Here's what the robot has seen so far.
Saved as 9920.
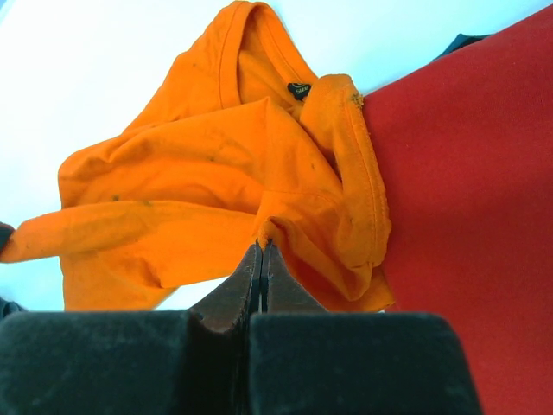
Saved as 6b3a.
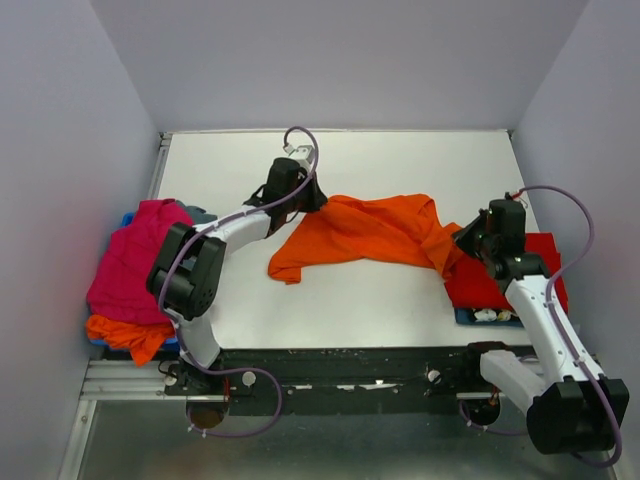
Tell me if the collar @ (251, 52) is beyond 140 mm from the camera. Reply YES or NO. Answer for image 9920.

YES

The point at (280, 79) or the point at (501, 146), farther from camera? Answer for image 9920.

point at (280, 79)

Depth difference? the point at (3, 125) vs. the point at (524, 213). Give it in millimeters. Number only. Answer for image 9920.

355

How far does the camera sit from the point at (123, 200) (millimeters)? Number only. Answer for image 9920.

369

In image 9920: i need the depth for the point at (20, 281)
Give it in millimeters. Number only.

529

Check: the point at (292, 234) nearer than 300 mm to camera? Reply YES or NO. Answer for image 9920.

YES

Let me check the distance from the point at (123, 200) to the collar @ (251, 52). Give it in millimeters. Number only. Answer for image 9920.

207

